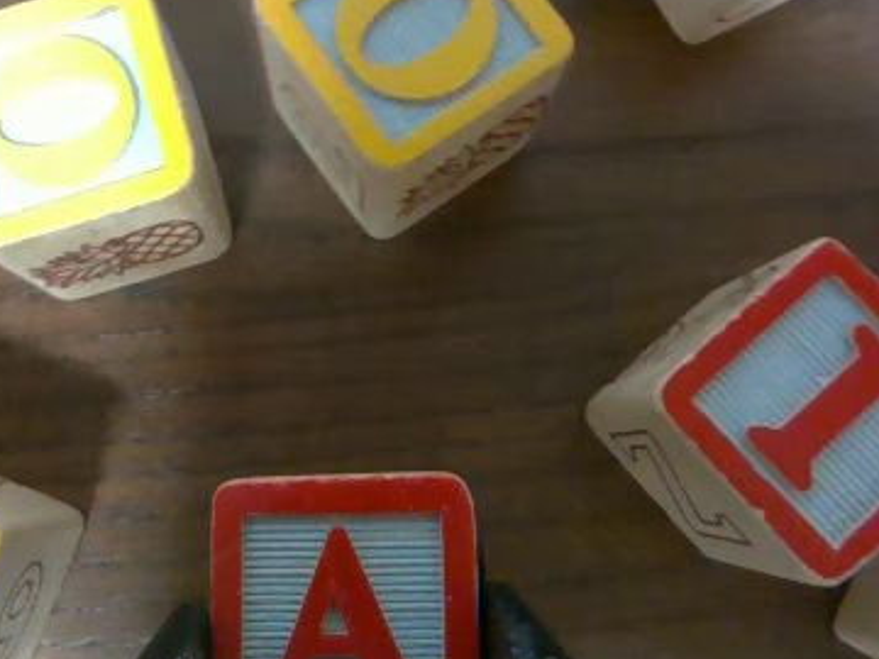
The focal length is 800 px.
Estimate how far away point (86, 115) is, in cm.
9.6
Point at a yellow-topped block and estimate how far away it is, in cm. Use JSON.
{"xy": [413, 32], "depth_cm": 9.6}
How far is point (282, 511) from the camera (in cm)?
9.0
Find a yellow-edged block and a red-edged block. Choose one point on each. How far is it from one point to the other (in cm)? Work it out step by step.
Yellow-edged block: at (72, 128), depth ~ 9.6 cm
Red-edged block: at (343, 550), depth ~ 8.9 cm
Difference in the image plane ~ 6.0 cm
Depth difference = 9.6 - 8.9 = 0.7 cm
Straight-line distance = sqrt(difference in the image plane**2 + depth difference**2) = sqrt(6.0**2 + 0.7**2) = 6.0 cm
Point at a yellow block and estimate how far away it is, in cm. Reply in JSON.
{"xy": [59, 62], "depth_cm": 9.7}
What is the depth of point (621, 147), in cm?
12.5
